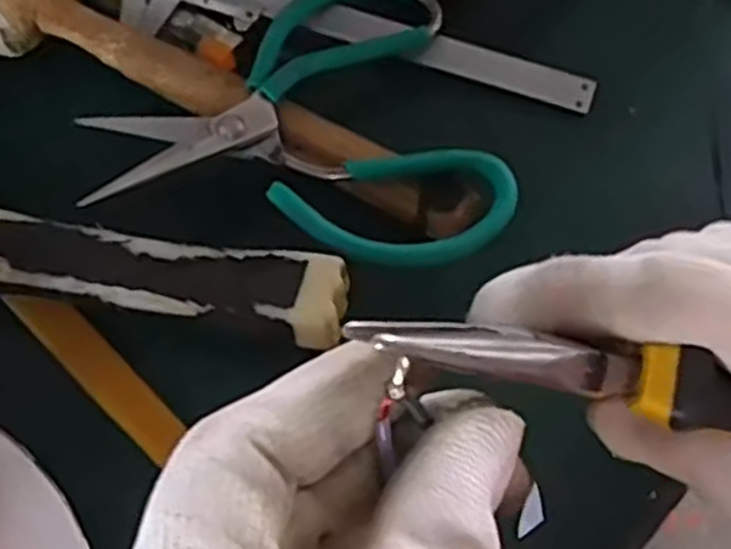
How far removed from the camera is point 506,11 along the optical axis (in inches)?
15.92

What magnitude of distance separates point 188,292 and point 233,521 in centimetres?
19.1

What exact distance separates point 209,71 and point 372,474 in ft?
0.853

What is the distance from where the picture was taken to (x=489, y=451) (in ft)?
0.511

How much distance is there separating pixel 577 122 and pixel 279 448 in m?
0.279

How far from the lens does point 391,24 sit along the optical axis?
39.8cm

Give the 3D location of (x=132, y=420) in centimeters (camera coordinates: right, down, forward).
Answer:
(-9.2, 5.8, 33.1)

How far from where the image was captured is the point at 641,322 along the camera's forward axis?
0.180 metres

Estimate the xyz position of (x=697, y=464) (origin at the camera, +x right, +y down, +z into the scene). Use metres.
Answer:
(0.078, 0.045, 0.194)

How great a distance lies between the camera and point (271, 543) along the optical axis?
142mm

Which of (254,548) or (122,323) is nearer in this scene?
(254,548)

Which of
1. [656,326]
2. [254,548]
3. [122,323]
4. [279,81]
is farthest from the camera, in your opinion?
[279,81]

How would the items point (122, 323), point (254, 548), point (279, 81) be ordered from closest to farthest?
point (254, 548) → point (122, 323) → point (279, 81)

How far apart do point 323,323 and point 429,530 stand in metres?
0.168

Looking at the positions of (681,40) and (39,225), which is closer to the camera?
(39,225)

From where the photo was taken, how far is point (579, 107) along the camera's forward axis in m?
0.383

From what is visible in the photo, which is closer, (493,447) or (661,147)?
(493,447)

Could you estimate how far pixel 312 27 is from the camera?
15.76 inches

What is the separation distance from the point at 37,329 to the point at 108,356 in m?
0.034

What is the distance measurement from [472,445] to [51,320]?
0.806 ft

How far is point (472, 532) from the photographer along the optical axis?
0.154 m

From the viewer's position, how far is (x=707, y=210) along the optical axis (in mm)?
372

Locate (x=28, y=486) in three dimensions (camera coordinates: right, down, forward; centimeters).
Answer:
(-12.5, 7.9, 31.0)
